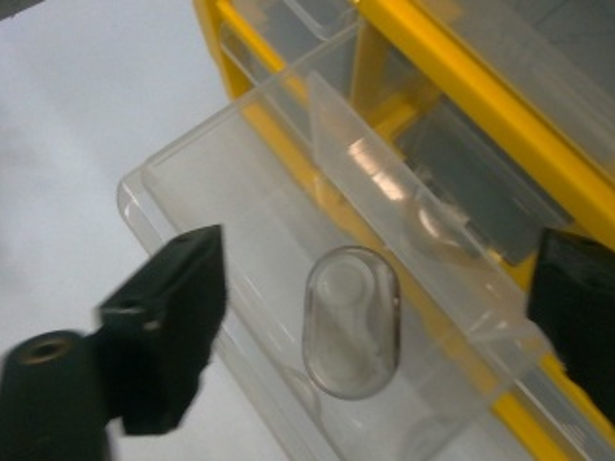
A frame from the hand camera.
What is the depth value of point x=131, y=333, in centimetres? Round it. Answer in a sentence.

From the viewpoint of this photo, point x=131, y=333 is 7 cm away.

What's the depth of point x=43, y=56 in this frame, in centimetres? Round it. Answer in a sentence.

From the viewpoint of this photo, point x=43, y=56 is 39 cm away.

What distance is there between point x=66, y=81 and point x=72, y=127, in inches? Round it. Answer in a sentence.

distance from point x=66, y=81 to point x=72, y=127 is roughly 2 in

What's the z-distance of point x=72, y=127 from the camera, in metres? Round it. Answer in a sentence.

Relative to the camera, point x=72, y=127 sits at a depth of 0.37 m.

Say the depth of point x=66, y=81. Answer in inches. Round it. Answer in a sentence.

The camera is separated from point x=66, y=81 by 15 in.

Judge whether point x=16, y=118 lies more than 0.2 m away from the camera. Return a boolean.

True

